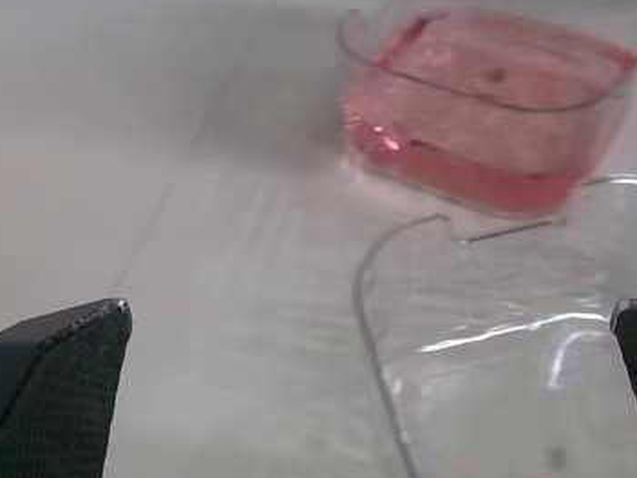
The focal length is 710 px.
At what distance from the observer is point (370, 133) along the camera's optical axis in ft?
1.295

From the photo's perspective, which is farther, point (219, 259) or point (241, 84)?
point (241, 84)

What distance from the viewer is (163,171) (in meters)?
0.426

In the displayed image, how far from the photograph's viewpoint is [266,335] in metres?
0.335

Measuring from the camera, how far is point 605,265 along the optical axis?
353 mm

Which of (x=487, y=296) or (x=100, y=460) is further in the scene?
(x=487, y=296)

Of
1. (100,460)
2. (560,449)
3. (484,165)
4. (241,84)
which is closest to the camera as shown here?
(100,460)

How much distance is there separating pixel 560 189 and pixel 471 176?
0.046 m

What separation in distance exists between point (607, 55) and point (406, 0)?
0.124 meters

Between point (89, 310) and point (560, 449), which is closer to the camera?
point (89, 310)

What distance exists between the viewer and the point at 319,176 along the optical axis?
415 millimetres

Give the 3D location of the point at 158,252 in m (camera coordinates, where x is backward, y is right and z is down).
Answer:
(-0.378, -0.085, 0.007)

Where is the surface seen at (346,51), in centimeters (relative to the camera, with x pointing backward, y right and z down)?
(-37.6, 1.5, -9.7)

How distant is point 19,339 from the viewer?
0.250 feet

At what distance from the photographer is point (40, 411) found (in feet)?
0.230

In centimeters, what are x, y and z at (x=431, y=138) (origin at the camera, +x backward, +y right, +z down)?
(-36.9, 5.8, -5.1)

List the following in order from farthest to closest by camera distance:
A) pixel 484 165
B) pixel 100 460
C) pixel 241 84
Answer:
pixel 241 84
pixel 484 165
pixel 100 460

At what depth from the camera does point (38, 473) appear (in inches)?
2.71

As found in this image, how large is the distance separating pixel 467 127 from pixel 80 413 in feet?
0.975

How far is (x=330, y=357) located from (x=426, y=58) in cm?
21.9

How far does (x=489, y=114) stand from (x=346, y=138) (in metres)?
0.118

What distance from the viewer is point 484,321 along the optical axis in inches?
12.96

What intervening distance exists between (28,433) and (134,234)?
1.085 feet
